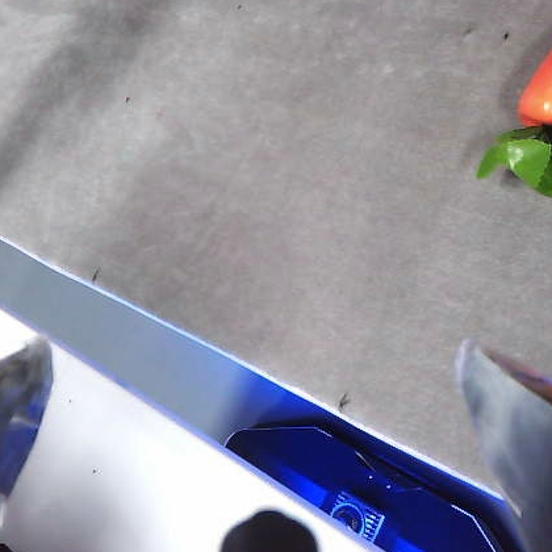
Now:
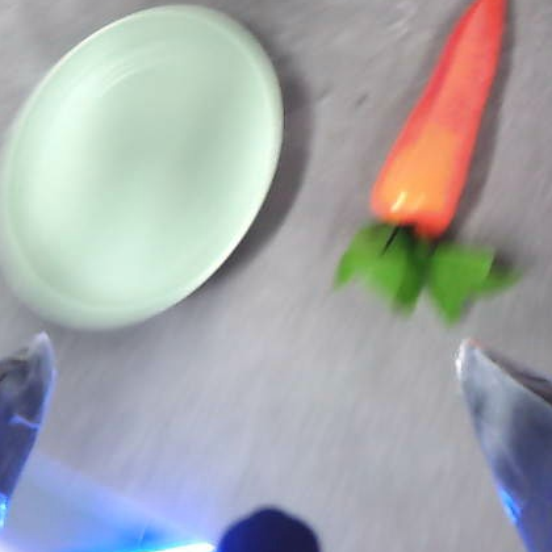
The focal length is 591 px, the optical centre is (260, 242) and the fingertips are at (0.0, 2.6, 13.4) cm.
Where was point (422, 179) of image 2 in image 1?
out of view
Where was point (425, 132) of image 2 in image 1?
out of view
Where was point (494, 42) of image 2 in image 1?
out of view
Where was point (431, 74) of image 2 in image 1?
out of view
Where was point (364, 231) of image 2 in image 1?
[508, 134]
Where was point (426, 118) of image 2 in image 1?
out of view
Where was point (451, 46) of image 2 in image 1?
out of view
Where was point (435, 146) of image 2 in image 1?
out of view
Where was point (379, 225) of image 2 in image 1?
[524, 128]
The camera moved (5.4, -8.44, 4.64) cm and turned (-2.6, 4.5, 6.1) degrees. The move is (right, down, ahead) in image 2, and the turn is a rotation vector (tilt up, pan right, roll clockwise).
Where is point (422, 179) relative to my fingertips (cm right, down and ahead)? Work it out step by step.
In image 1: out of view, so can't triangulate
Depth by eye ≈ 27.8 cm
Right of the camera = (x - centre x) * depth / focal length = (422 - 260) * 27.8 / 591 = 7.6 cm
Down from the camera = (y - centre y) * depth / focal length = (179 - 242) * 27.8 / 591 = -3.0 cm
Offset = (right, down, depth) - fingertips = (7.6, -3.0, 27.8) - (0.0, 2.6, 13.4) = (7.6, -5.6, 14.4) cm
If I closed now, would that point be between the fingertips? no
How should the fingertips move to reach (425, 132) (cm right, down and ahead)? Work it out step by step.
In image 1: out of view, so can't triangulate
Depth by eye ≈ 28.7 cm
Right of the camera = (x - centre x) * depth / focal length = (425 - 260) * 28.7 / 591 = 8.0 cm
Down from the camera = (y - centre y) * depth / focal length = (132 - 242) * 28.7 / 591 = -5.3 cm
Offset = (right, down, depth) - fingertips = (8.0, -5.3, 28.7) - (0.0, 2.6, 13.4) = (8.0, -7.9, 15.3) cm
If I closed now, would that point be between the fingertips? no
